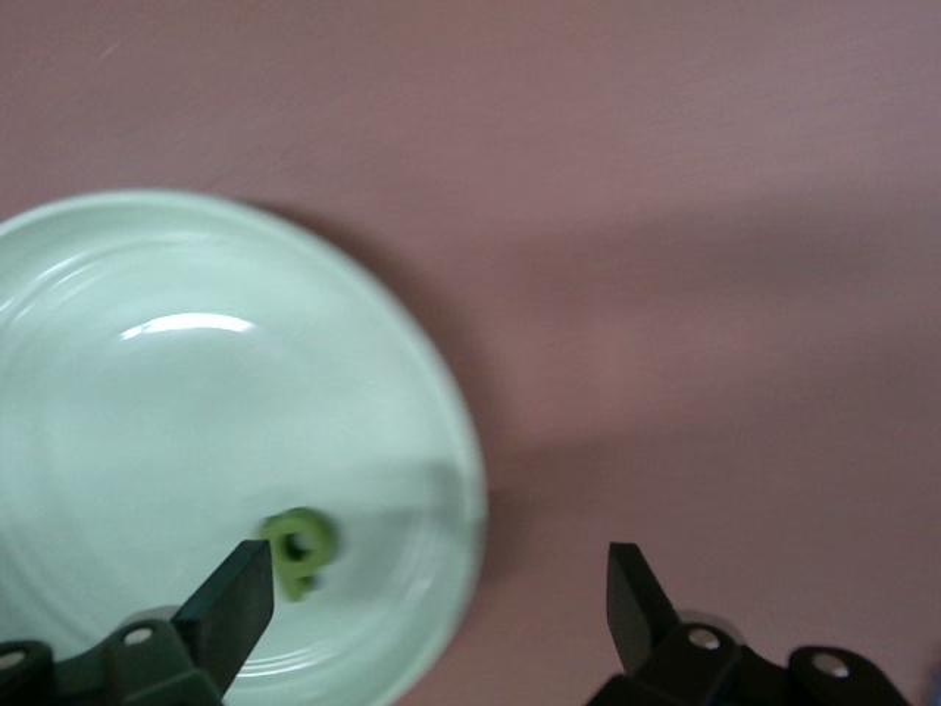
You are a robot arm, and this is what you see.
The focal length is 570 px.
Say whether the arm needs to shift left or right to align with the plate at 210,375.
Left, I think.
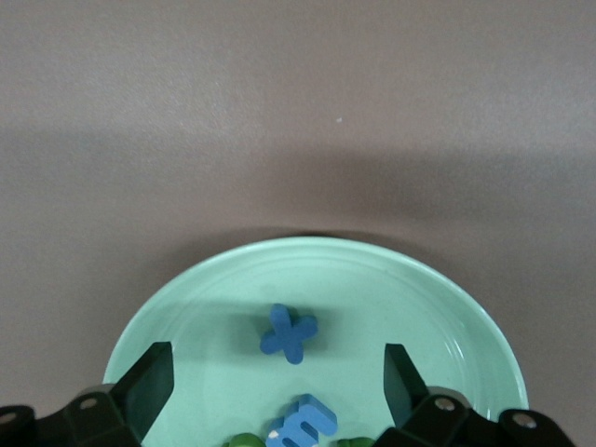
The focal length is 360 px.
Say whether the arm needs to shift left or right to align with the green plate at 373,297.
Right, I think.
